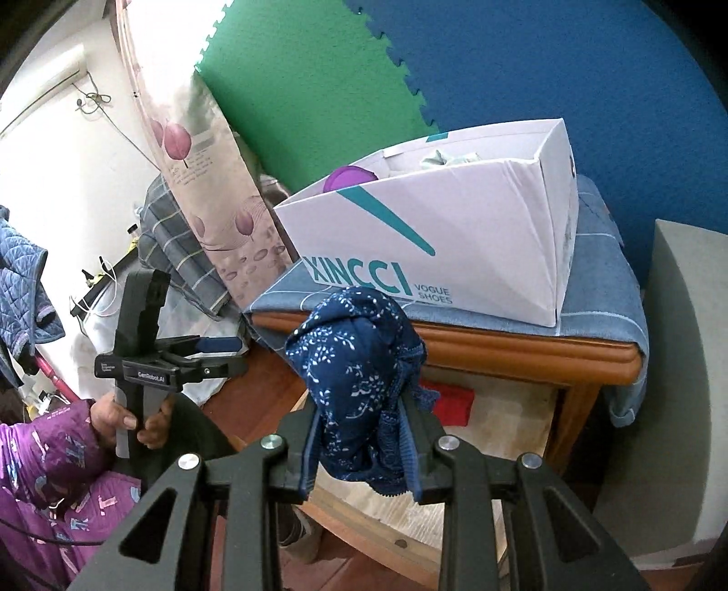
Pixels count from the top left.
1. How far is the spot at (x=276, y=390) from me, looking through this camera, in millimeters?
1043 mm or so.
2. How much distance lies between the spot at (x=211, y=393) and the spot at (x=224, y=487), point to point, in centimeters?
Somewhere around 133.7 cm.
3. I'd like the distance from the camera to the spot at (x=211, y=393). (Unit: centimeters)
Estimated at 116.8 cm.
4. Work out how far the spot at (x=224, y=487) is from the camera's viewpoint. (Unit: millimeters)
The camera is 61 mm from the spot at (x=224, y=487).
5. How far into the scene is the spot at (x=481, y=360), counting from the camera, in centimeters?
Close to 19.8 cm.
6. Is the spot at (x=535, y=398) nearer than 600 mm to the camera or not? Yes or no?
Yes.
